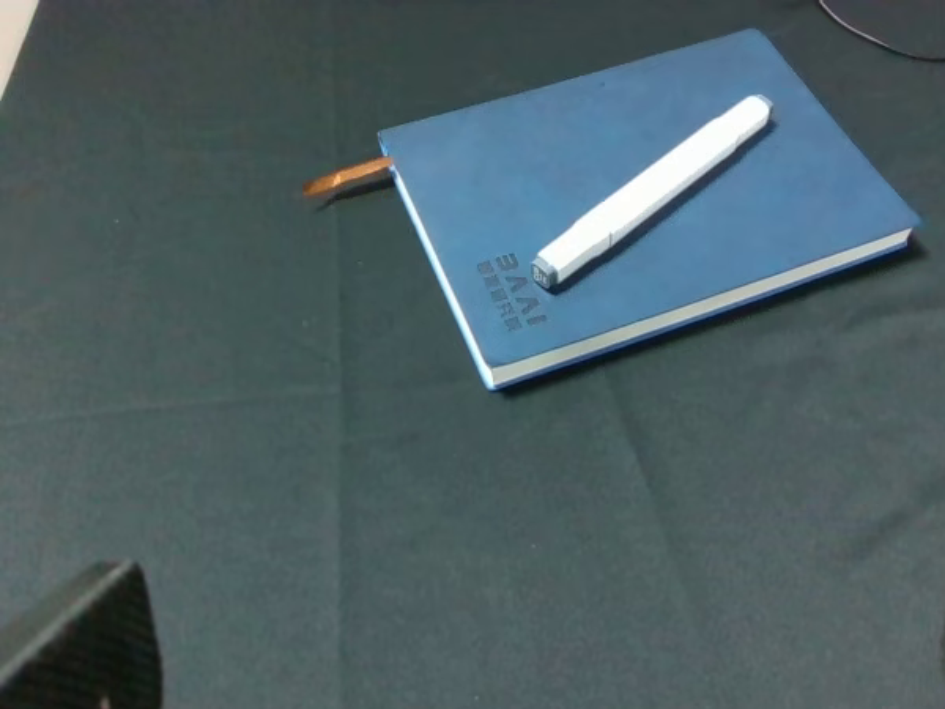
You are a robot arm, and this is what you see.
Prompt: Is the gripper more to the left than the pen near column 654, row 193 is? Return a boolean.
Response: true

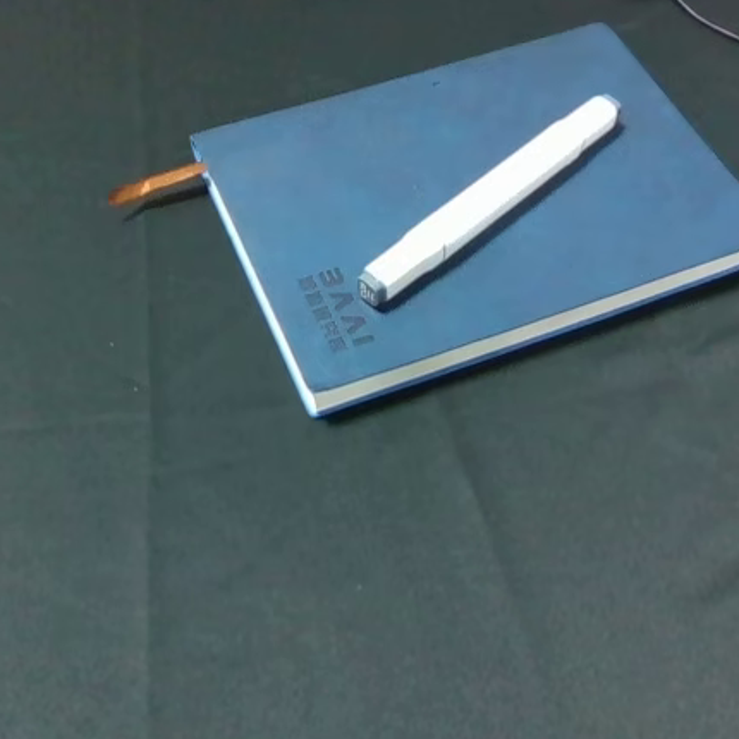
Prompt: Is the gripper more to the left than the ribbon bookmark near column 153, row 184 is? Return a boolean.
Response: false

